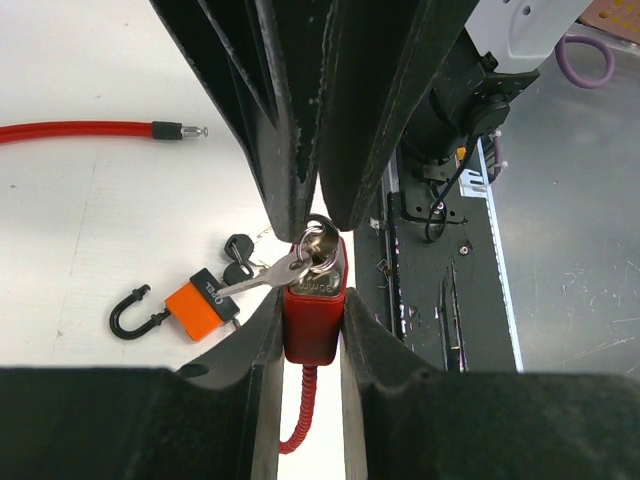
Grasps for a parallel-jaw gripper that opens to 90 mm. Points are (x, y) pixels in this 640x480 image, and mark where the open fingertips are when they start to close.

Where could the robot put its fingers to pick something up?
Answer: [[185, 269], [202, 349]]

